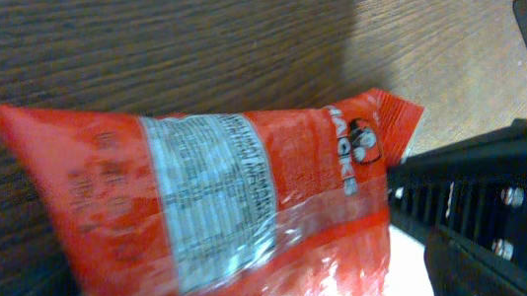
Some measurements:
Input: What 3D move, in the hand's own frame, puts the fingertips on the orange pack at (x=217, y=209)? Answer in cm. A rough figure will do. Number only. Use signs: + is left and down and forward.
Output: 1, -2, -1
